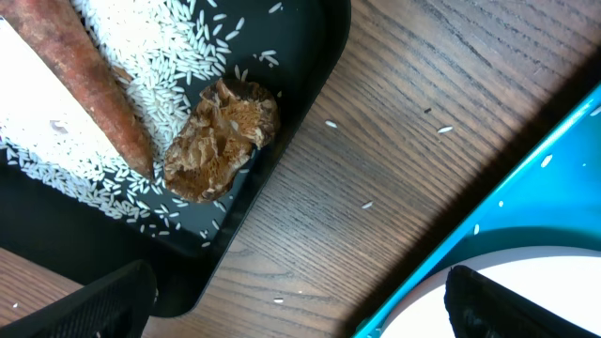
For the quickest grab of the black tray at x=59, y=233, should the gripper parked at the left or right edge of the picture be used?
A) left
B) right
A) left
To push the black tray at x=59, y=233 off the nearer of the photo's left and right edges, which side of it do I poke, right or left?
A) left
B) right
B) right
